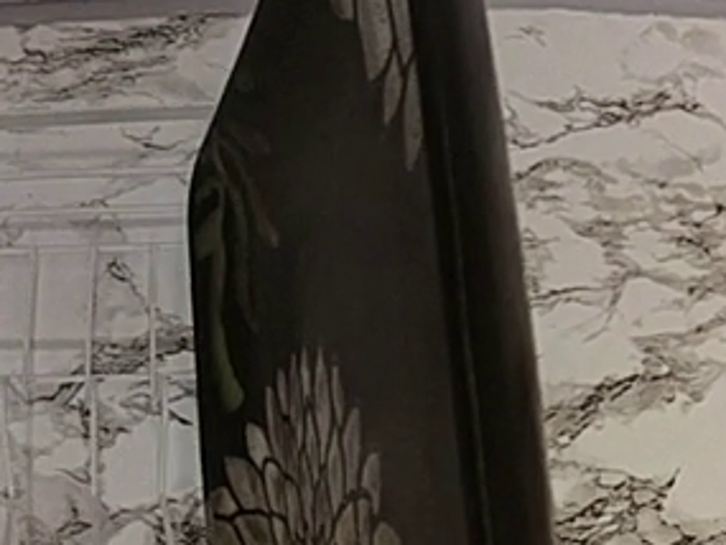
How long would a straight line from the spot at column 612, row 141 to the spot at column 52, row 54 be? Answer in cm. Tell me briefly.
Straight line: 31.8 cm.
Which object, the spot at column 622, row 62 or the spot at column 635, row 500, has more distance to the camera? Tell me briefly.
The spot at column 622, row 62 is more distant.
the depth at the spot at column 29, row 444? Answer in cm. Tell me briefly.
That's 38.1 cm.
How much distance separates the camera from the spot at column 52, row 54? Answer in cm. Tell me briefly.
It's roughly 45.2 cm from the lens.
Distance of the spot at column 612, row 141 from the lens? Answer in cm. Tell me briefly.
Somewhere near 45.8 cm.
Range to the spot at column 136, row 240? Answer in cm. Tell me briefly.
I'd say 42.0 cm.
